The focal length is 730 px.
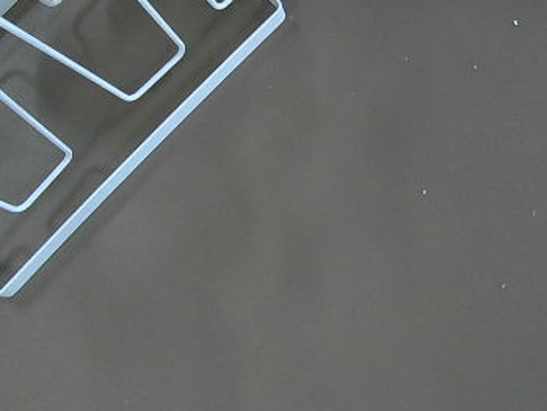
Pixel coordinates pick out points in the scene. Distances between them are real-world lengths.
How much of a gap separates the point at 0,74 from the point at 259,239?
181 millimetres

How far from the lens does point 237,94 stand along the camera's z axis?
1.373 ft

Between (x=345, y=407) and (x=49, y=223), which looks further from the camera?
(x=49, y=223)

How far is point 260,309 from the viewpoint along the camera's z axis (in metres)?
0.40

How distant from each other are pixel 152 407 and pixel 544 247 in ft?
0.74

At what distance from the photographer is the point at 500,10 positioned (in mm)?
403

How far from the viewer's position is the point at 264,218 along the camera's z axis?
1.327ft

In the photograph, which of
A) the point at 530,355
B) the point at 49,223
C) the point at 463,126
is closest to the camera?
the point at 530,355

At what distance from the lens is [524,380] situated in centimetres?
36.8

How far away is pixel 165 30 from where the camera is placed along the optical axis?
0.39 meters

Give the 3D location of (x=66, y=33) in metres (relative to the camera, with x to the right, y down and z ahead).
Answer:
(-0.119, -0.100, 0.440)

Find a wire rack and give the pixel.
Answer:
[55,94]

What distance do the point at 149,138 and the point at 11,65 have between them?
0.10 m

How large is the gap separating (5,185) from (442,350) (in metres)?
0.26

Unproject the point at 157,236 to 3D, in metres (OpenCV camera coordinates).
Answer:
(-0.063, 0.017, 0.412)

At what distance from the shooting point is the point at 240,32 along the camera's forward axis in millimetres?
423

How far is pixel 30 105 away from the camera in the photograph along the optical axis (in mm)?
436

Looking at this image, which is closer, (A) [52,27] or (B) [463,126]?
(B) [463,126]
